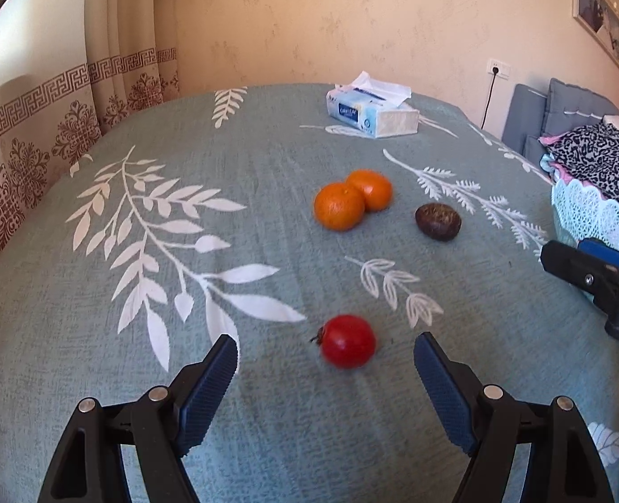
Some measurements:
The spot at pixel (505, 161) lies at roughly 35.2 centimeters from the camera.
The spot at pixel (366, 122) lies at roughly 35.4 centimeters from the camera.
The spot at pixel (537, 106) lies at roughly 99.8 centimeters from the camera.
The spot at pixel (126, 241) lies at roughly 20.4 centimeters from the camera.
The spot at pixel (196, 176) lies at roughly 27.4 centimeters from the camera.
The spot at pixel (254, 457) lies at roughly 10.0 centimeters from the camera.
